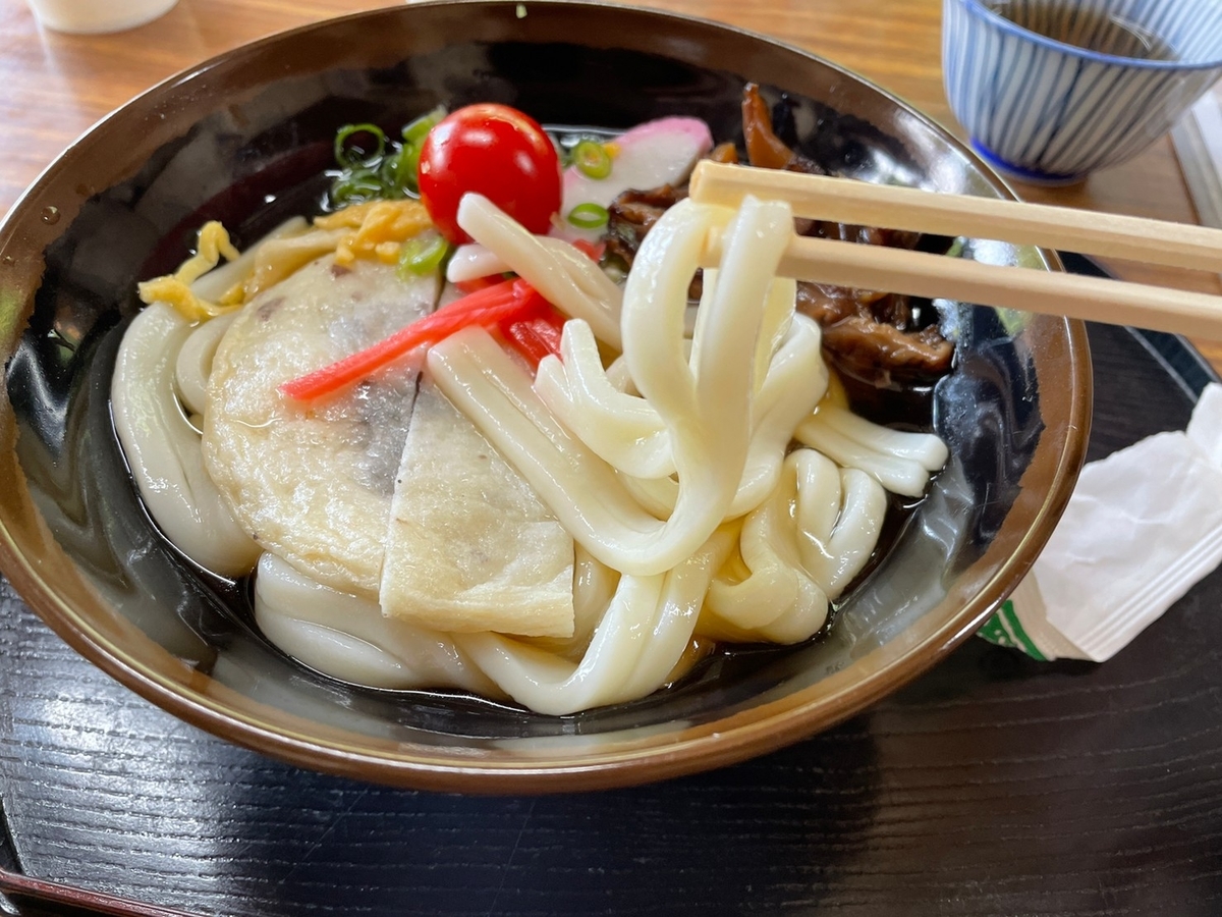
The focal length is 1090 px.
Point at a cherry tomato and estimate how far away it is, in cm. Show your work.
Position in the image: (490, 167)
Endpoints: (421, 159), (558, 175)
Apparent size = √((558 - 421)² + (175 - 159)²) = 138 px
True size ≈ 2.6 cm
Depth = focal length · true size / apparent size = 1090 · 2.6 / 138 = 20.5 cm
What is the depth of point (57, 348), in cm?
17.6
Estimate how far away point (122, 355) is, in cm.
18.6
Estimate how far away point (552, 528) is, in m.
0.17
